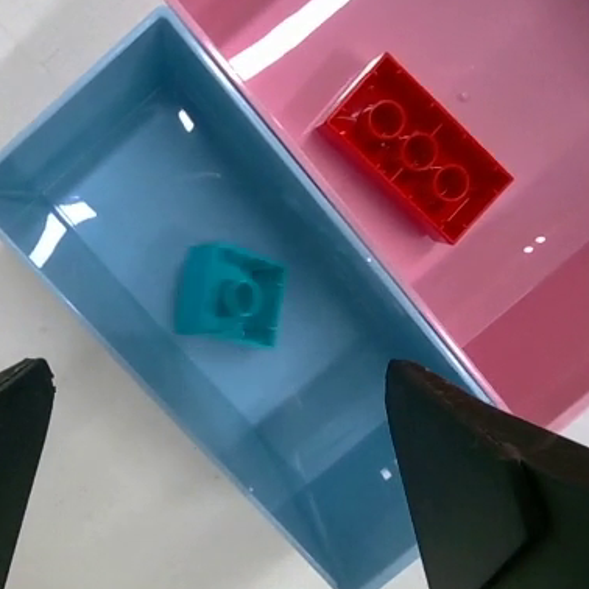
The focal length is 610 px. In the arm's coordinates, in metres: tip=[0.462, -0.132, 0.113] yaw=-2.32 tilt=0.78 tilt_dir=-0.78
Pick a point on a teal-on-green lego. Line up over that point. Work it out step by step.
Teal-on-green lego: pixel (231, 289)
Where the gripper would land: (215, 329)
Gap right in the picture ≈ 0.005 m
Gap up in the picture ≈ 0.015 m
Picture right, in the arm's axes = (cos(yaw), sin(yaw)) = (cos(-2.32), sin(-2.32)) = (-0.681, -0.732)
Picture up, in the arm's axes = (-sin(yaw), cos(yaw)) = (0.732, -0.681)
Move = gap right × picture right + gap up × picture up = 0.005 × (-0.681, -0.732) + 0.015 × (0.732, -0.681) = (0.008, -0.014) m
Target = tip + move = (0.462, -0.132) + (0.008, -0.014) = (0.470, -0.146) m
Length of the move = √(0.008² + (-0.014)²) = 0.016 m
Lined up to begin with (within 0.02 m)? 0.016 < 0.02, so yes
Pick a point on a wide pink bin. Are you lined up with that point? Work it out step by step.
Wide pink bin: pixel (574, 41)
Where the gripper would land: (215, 329)
Gap right in the picture ≈ 0.136 m
Gap up in the picture ≈ 0.106 m
Picture right, in the arm's axes = (cos(yaw), sin(yaw)) = (cos(-2.32), sin(-2.32)) = (-0.681, -0.732)
Picture up, in the arm's axes = (-sin(yaw), cos(yaw)) = (0.732, -0.681)
Move = gap right × picture right + gap up × picture up = 0.136 × (-0.681, -0.732) + 0.106 × (0.732, -0.681) = (-0.015, -0.172) m
Target = tip + move = (0.462, -0.132) + (-0.015, -0.172) = (0.447, -0.304) m
Length of the move = √((-0.015)² + (-0.172)²) = 0.173 m
Lined up (within 0.02 m)? 0.173 ≥ 0.02, so no
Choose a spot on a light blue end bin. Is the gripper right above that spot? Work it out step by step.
Light blue end bin: pixel (151, 161)
Where the gripper would land: (215, 329)
Gap right in the picture ≈ -0.024 m
Gap up in the picture ≈ 0.061 m
Picture right, in the arm's axes = (cos(yaw), sin(yaw)) = (cos(-2.32), sin(-2.32)) = (-0.681, -0.732)
Picture up, in the arm's axes = (-sin(yaw), cos(yaw)) = (0.732, -0.681)
Move = gap right × picture right + gap up × picture up = -0.024 × (-0.681, -0.732) + 0.061 × (0.732, -0.681) = (0.061, -0.024) m
Target = tip + move = (0.462, -0.132) + (0.061, -0.024) = (0.523, -0.156) m
Length of the move = √(0.061² + (-0.024)²) = 0.066 m
Lined up (within 0.02 m)? 0.066 ≥ 0.02, so no
